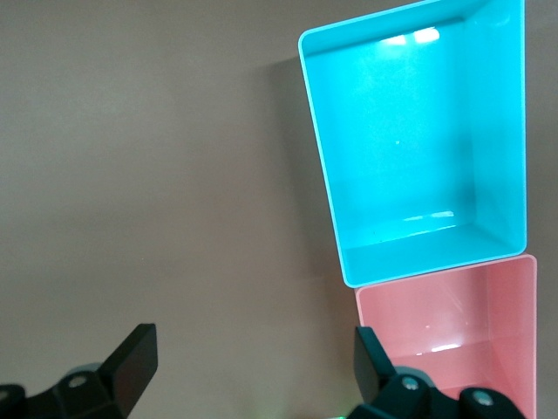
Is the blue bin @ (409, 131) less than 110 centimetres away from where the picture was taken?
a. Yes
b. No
a

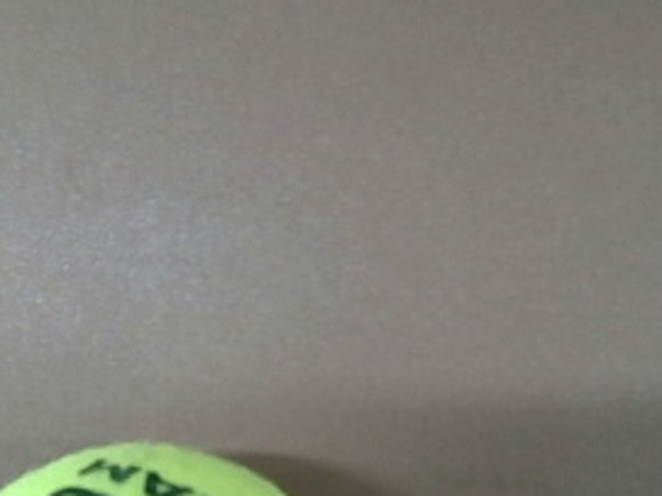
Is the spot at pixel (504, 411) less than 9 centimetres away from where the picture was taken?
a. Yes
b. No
b

